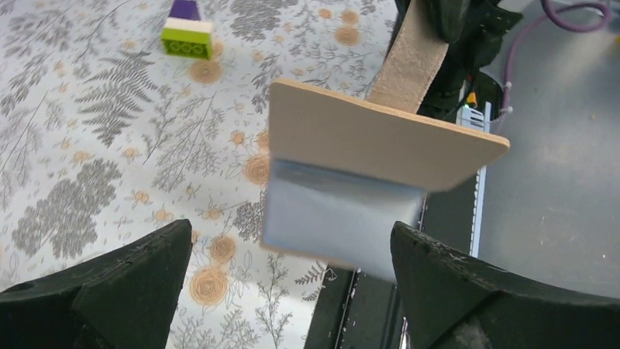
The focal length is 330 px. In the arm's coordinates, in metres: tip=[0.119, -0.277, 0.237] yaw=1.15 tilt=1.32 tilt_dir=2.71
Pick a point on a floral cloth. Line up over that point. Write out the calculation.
Floral cloth: pixel (123, 126)
Spot straight below the gripper: (280, 296)
Offset right in the image ≈ -0.203 m
Offset up in the image ≈ 0.204 m
Image right, in the arm's axes = (cos(yaw), sin(yaw)) = (cos(1.15), sin(1.15)) = (0.408, 0.913)
Image up, in the arm's axes = (-sin(yaw), cos(yaw)) = (-0.913, 0.408)
Move = offset right × image right + offset up × image up = -0.203 × (0.408, 0.913) + 0.204 × (-0.913, 0.408) = (-0.269, -0.102) m
Goal = tip + move = (0.119, -0.277) + (-0.269, -0.102) = (-0.150, -0.379) m
Distance to move = √((-0.269)² + (-0.102)²) = 0.288 m
Already lined up (within 0.02 m)? 0.288 ≥ 0.02, so no
